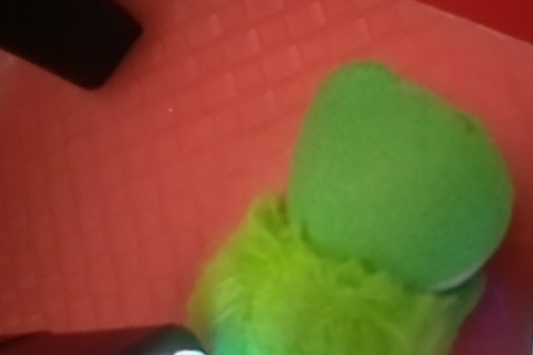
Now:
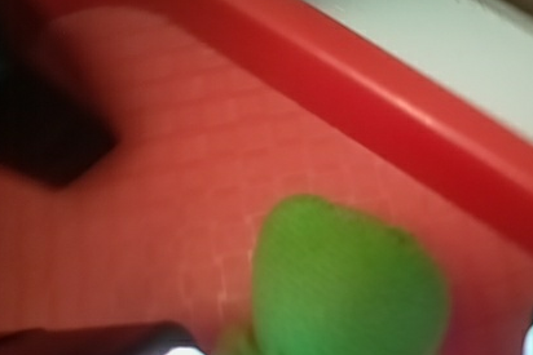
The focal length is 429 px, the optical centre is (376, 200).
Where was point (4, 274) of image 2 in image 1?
[66, 195]
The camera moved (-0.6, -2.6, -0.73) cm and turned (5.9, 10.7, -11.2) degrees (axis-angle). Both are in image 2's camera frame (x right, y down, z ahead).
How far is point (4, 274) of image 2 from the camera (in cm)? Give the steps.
Same point in image 1: (66, 195)
Lens distortion: too large to triangulate
Depth by eye ≈ 9.5 cm
